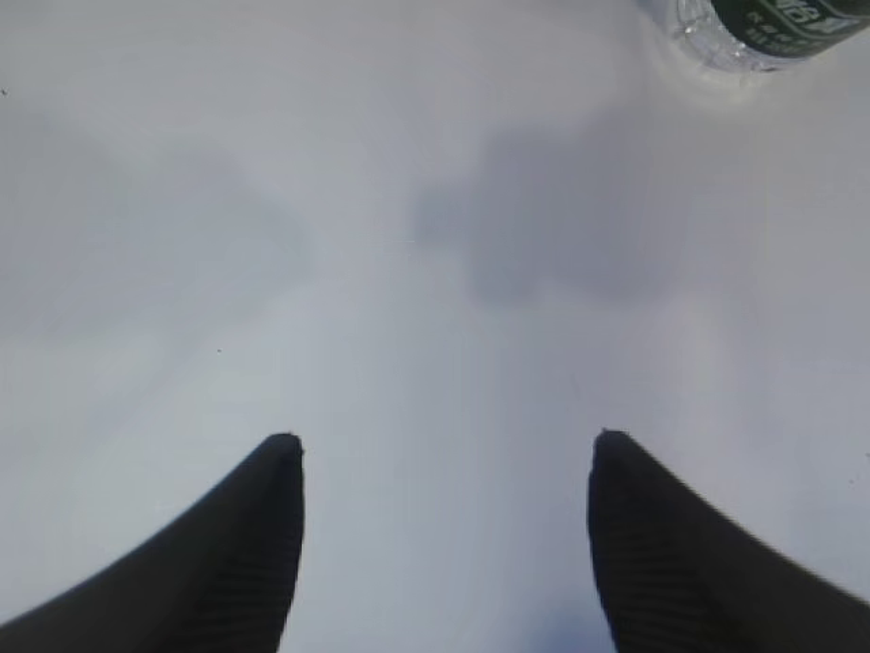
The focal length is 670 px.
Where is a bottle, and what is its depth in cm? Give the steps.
Location: (736, 34)
Opposite edges: (676, 36), (850, 36)
Span in pixels = 850 - 676 = 174 px
Physical span: about 6.1 cm
Depth = focal length * physical span / span in pixels = 670 * 6.1 / 174 = 23.5 cm
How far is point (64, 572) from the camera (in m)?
0.248
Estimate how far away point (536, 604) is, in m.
0.262
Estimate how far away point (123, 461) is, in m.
0.248
